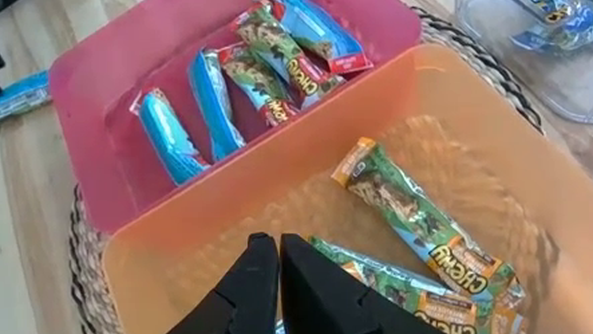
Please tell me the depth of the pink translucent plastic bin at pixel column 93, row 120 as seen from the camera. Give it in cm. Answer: 38.7
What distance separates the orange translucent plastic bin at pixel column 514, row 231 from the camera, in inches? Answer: 11.3
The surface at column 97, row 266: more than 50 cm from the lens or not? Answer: no
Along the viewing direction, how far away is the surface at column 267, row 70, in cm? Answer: 36.1
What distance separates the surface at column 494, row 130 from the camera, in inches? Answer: 10.7
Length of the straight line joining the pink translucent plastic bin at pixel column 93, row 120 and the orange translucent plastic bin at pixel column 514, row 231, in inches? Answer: 13.7
